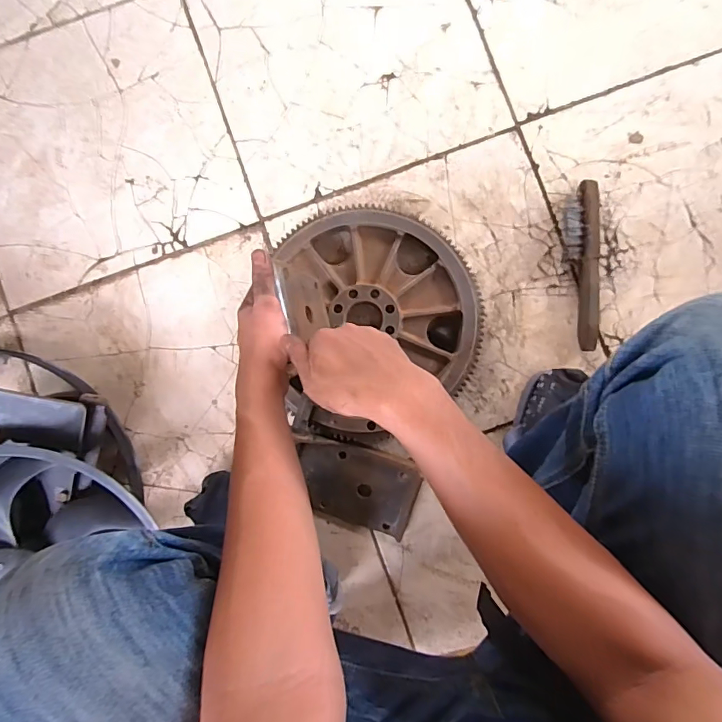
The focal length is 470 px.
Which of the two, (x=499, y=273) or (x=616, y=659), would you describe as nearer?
(x=616, y=659)

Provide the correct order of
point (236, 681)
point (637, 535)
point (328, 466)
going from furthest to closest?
point (328, 466)
point (637, 535)
point (236, 681)

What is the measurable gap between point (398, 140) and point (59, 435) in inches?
24.46

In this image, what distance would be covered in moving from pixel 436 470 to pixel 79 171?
0.705 meters

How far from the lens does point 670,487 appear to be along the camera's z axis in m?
0.274

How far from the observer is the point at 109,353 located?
2.276ft

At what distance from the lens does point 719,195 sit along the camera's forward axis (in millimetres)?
693

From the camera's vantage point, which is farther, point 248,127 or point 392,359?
point 248,127

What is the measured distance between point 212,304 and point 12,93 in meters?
0.471

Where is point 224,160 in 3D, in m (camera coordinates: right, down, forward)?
(-0.206, -0.303, 0.708)

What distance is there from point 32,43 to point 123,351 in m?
0.514

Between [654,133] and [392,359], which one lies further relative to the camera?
[654,133]

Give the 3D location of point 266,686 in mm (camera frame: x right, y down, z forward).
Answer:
(-49, 169, 244)

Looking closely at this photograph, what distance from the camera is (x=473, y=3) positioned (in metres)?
0.707

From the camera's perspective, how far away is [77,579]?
0.250m

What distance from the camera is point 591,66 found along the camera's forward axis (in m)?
0.701

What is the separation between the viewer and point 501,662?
0.382m

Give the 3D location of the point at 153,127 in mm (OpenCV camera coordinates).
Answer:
(-317, -356, 715)

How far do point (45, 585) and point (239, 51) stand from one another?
761mm

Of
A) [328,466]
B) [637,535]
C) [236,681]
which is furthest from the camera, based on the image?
[328,466]

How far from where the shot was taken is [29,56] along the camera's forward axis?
0.733 m

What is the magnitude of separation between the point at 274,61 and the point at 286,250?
1.021 ft

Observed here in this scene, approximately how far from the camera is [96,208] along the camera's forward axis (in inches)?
27.65
